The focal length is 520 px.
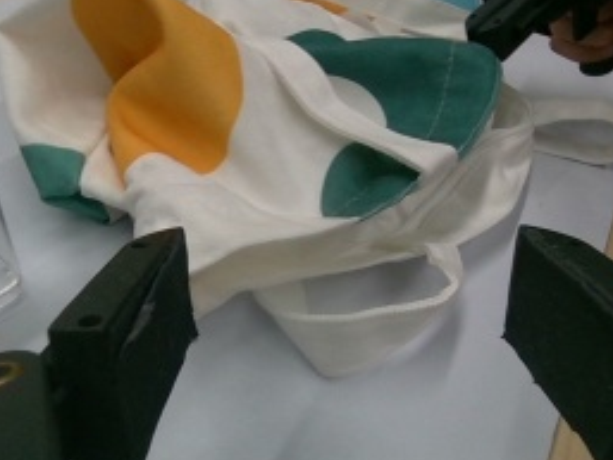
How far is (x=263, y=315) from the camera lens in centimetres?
20.7

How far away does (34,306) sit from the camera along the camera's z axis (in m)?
0.194

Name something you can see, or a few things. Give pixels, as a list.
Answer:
- strap [368,306]

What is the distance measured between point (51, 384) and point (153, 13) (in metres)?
0.170

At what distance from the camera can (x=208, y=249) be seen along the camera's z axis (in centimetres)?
17.7

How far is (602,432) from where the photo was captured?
71 millimetres

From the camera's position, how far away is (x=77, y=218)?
0.235 meters

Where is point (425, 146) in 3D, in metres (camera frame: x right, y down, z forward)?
(0.049, -0.034, 0.212)

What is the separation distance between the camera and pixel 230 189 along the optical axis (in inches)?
8.45

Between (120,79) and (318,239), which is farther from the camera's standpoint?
(120,79)

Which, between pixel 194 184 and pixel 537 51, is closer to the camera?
pixel 194 184

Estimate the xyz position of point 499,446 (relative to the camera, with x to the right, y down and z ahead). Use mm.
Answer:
(66, 74, 177)

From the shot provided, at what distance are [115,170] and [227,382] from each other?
0.346 ft

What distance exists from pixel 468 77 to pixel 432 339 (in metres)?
0.121

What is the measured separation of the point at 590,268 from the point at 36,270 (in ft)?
0.657

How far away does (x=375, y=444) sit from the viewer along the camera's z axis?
0.559ft

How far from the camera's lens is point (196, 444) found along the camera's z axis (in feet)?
0.534

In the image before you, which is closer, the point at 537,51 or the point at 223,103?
the point at 223,103
